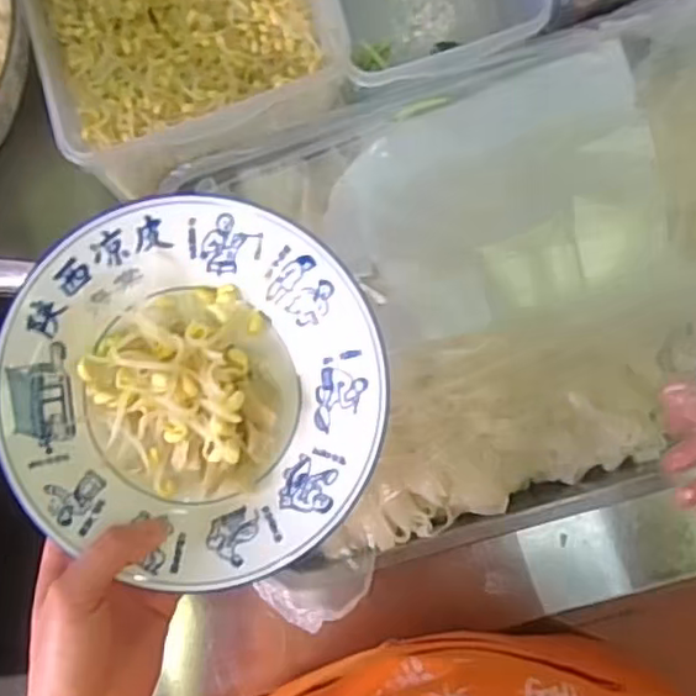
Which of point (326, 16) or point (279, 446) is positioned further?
point (326, 16)

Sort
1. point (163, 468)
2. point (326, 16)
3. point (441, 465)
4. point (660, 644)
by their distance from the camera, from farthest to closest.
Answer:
point (660, 644) → point (326, 16) → point (441, 465) → point (163, 468)

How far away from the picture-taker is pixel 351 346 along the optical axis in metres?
0.418

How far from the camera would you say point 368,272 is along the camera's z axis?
1.836ft

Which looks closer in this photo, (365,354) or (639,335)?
(365,354)

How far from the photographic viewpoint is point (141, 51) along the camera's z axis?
627 mm

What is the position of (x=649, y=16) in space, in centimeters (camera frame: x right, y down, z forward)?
(20.5, -22.7, 61.2)

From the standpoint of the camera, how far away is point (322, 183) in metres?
0.616

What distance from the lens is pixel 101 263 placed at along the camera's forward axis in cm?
40.6

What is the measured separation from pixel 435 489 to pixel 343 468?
18.4 cm

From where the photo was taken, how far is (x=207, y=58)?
64.5cm

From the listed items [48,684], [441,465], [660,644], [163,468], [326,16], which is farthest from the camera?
[660,644]

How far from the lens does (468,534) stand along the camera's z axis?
0.580 meters

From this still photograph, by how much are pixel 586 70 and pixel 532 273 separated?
14.5cm

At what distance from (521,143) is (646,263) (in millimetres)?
119

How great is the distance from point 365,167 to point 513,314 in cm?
14.8

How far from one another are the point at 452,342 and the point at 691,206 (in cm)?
20.5

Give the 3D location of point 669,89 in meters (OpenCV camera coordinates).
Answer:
(0.218, -0.176, 0.608)

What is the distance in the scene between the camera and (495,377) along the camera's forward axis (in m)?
0.554

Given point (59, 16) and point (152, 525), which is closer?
point (152, 525)

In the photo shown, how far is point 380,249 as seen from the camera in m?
0.559

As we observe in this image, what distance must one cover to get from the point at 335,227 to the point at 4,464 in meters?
0.293

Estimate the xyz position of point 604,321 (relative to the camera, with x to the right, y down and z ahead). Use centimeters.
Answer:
(17.3, -1.6, 58.1)
